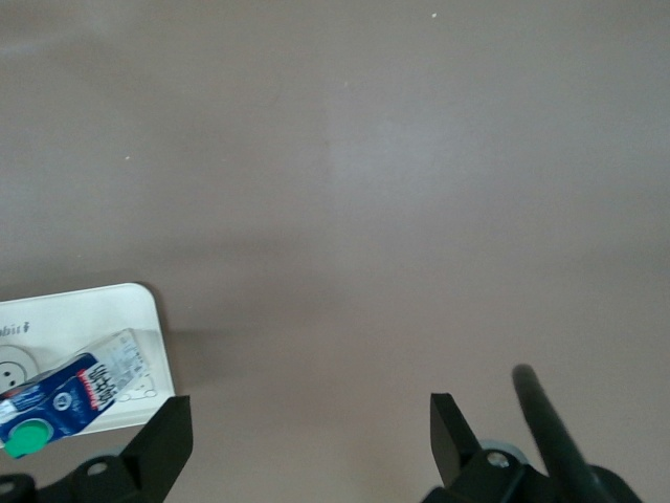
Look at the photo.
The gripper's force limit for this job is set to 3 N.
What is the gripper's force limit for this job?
The gripper's force limit is 3 N.

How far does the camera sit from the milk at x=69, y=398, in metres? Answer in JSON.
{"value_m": 0.435}

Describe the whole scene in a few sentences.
A plain greyish-brown surface fills most of the view. On the left, partly out of frame, a blue and white carton with a green cap lies on a white tray with a smiling face drawn on it. Black gripper parts show along the bottom edge.

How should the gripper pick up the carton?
Grip it gently across its sides so that it isn't crushed.

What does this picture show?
It shows a carton lying on a white tray on a plain surface, with black gripper parts at the bottom of the view.

